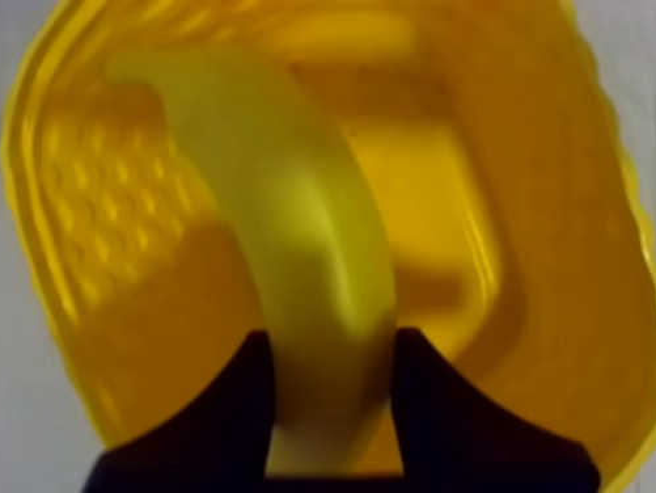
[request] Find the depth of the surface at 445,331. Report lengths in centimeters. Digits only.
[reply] 23.2
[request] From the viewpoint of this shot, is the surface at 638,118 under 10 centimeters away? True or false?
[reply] false
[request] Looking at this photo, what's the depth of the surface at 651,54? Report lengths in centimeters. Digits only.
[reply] 20.1
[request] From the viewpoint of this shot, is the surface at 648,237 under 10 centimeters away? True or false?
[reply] false
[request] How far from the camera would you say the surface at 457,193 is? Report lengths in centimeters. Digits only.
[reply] 22.4
